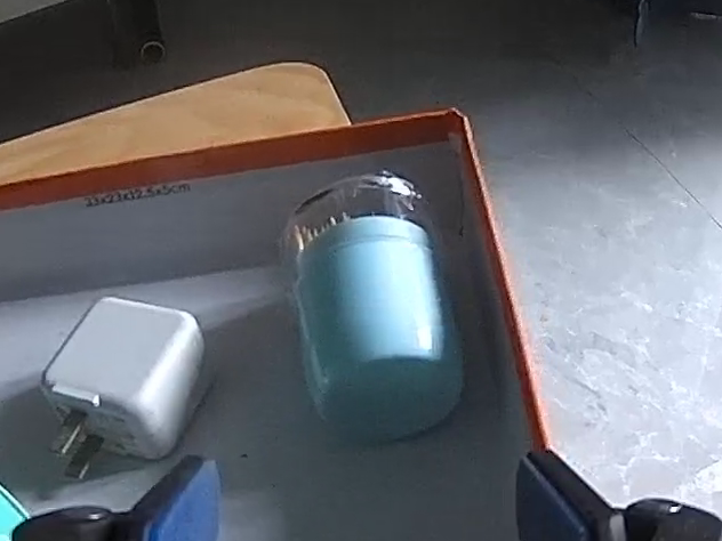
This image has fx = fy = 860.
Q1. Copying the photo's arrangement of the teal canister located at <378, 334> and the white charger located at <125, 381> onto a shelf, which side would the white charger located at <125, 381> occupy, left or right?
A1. left

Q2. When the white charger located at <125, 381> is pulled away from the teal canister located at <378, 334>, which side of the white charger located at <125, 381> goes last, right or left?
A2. right

